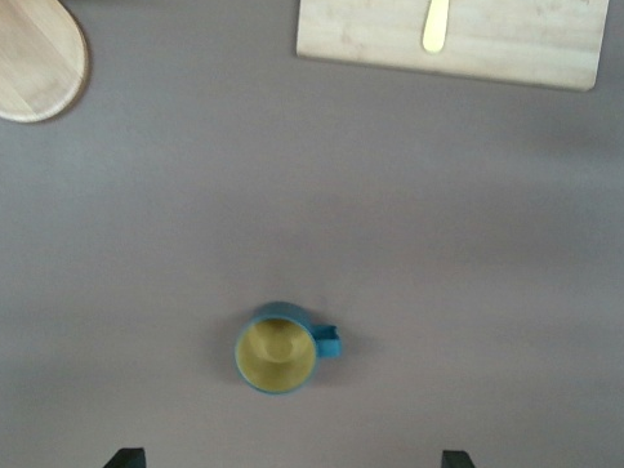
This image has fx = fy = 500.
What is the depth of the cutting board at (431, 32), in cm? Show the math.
Actual size ≈ 32.9 cm
Edge pixels: (298, 32), (602, 32)
Size in the image = 602 − 298 = 304 px
Depth = focal length × actual size / size in the image = 500 × 32.9 / 304 = 54.1 cm
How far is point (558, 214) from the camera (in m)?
0.581
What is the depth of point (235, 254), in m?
0.574
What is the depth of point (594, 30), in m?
0.536
